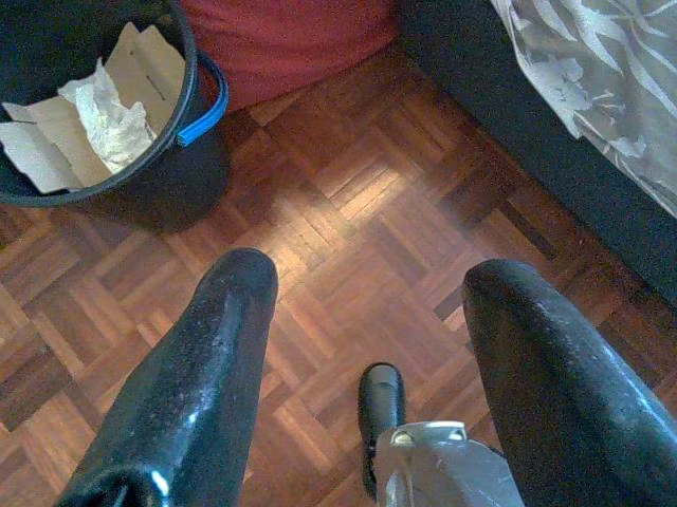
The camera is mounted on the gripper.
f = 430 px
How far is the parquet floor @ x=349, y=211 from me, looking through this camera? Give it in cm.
71.0
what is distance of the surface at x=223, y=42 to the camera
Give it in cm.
57.6
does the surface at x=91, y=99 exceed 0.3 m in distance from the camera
Yes.
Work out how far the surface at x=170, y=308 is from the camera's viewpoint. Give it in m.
0.695
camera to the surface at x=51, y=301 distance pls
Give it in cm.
70.6
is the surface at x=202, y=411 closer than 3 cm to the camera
No.
